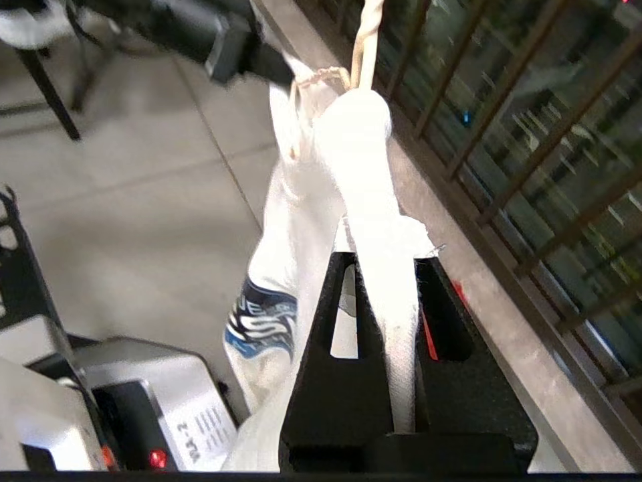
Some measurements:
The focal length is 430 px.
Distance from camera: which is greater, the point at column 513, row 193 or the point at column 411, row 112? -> point at column 411, row 112
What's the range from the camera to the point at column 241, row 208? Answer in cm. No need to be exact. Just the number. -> 121
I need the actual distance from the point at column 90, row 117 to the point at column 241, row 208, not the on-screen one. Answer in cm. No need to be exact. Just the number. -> 57
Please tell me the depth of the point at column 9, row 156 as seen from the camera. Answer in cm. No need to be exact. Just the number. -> 125
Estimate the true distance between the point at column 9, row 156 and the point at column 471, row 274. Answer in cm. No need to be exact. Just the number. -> 127
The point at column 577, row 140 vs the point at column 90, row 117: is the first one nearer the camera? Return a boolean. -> True
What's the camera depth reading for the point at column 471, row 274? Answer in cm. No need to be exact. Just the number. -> 88
